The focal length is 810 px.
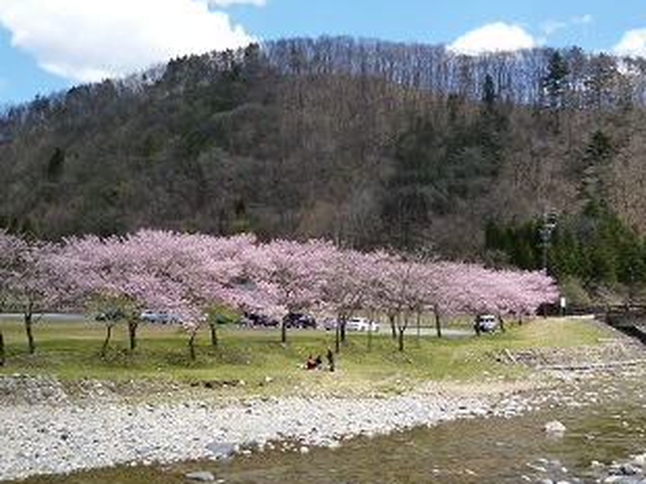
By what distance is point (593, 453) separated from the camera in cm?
2348

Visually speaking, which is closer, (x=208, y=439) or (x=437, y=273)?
(x=208, y=439)

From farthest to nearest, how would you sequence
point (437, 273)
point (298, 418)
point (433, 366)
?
point (437, 273) > point (433, 366) > point (298, 418)

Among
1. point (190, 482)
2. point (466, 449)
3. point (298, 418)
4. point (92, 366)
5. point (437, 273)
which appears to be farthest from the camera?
point (437, 273)

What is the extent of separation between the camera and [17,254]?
37917 mm

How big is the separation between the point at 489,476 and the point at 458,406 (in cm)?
1279

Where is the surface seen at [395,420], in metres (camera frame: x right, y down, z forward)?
(2.45, 6.19, 28.71)

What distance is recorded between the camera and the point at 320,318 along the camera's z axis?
186 ft

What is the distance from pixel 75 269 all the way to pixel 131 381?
9.85 m

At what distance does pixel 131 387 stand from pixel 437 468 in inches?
601

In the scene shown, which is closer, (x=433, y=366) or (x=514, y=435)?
(x=514, y=435)

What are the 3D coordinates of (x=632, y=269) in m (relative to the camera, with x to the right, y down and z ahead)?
(28.81, 2.50, 79.67)

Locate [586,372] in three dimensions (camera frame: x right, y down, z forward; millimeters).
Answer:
(14736, 7372, 47797)

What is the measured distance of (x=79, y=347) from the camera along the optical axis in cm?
3773

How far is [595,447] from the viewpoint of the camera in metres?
24.5

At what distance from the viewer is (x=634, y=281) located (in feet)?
261

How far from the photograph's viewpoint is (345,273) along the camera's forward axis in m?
48.2

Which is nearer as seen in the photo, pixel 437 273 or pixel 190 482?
pixel 190 482

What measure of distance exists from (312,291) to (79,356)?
618 inches

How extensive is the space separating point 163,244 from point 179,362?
695cm

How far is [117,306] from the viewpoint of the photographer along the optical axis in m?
39.4

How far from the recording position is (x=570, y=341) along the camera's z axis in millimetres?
55060

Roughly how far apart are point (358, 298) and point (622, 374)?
49.5 ft
